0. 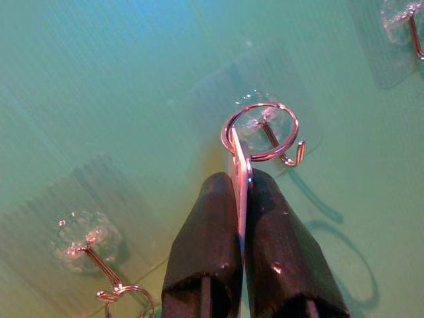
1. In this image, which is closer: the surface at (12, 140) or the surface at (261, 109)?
surface at (12, 140)
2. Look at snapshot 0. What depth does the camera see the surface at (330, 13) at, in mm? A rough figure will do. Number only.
125
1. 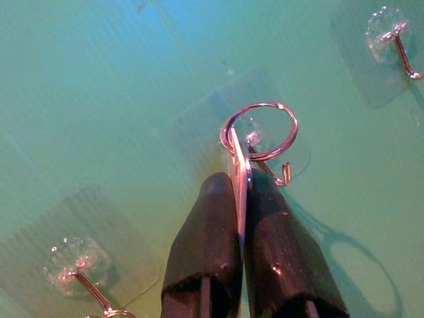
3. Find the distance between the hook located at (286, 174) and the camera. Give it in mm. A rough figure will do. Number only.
131
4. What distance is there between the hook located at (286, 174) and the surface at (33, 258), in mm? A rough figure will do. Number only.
117
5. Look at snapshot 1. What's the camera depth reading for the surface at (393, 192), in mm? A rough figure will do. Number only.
150
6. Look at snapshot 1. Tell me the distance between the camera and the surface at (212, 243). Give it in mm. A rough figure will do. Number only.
64
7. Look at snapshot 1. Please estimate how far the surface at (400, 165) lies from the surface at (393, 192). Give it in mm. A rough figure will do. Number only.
15
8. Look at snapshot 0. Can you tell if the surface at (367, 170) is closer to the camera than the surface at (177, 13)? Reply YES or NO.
NO
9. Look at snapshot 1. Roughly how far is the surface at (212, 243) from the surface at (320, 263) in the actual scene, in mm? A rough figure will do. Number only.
26
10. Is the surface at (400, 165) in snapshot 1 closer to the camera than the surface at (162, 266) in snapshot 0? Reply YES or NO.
NO
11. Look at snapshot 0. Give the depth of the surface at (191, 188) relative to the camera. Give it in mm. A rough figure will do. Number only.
121
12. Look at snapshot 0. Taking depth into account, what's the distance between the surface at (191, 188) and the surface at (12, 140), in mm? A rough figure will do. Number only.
70
